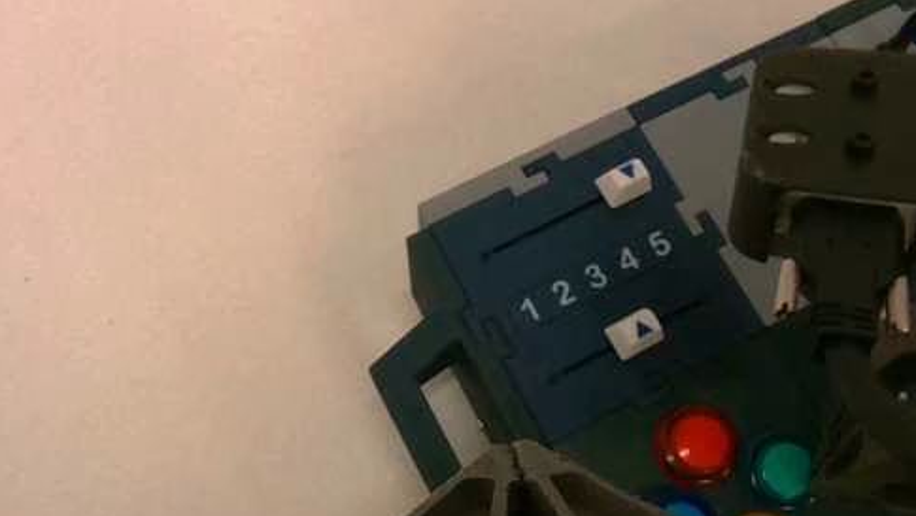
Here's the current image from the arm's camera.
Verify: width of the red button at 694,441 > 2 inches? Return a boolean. false
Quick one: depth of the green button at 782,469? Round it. 12 inches
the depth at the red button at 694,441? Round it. 12 inches
